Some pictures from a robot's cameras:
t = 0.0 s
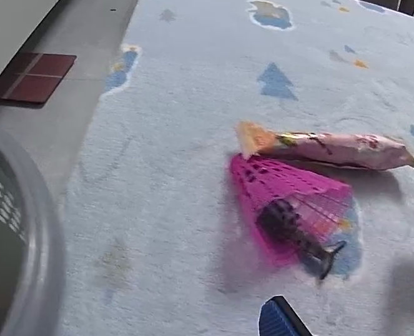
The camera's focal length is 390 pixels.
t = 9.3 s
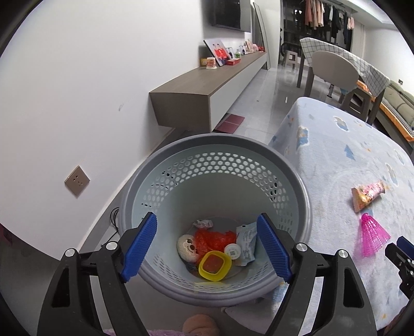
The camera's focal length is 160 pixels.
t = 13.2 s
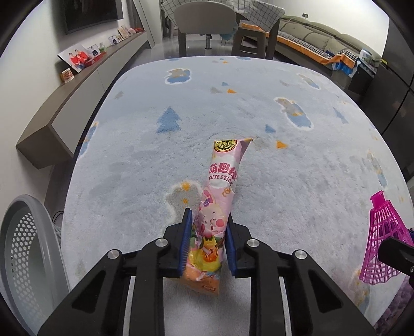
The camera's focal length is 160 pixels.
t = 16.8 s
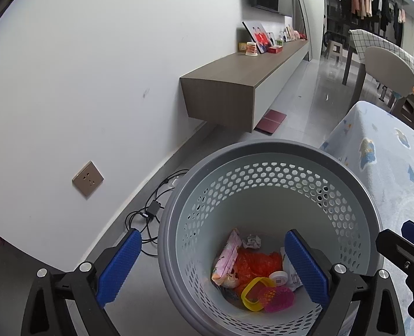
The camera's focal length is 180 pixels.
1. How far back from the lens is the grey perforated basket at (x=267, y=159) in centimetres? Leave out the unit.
25.7
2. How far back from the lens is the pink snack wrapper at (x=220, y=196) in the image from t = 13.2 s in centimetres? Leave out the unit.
10.7
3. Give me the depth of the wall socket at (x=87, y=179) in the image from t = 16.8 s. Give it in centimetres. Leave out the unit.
46.5
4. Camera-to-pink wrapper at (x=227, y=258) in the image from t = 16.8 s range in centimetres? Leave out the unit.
31.5
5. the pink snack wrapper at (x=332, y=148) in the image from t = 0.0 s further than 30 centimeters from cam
no
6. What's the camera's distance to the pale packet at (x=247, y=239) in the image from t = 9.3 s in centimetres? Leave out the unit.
34.0
